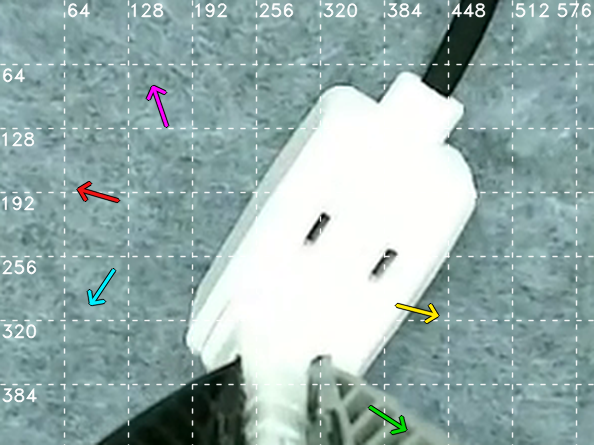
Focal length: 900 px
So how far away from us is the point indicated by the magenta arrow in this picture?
Estimated at 13.5 centimetres.

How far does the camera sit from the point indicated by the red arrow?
I'd estimate 14.5 centimetres.

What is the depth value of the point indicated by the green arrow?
The depth is 11.1 centimetres.

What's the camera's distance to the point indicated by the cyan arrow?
Somewhere near 15.4 centimetres.

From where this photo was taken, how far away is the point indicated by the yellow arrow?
I'd estimate 14.7 centimetres.

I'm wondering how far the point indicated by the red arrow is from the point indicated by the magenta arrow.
approx 2.2 centimetres

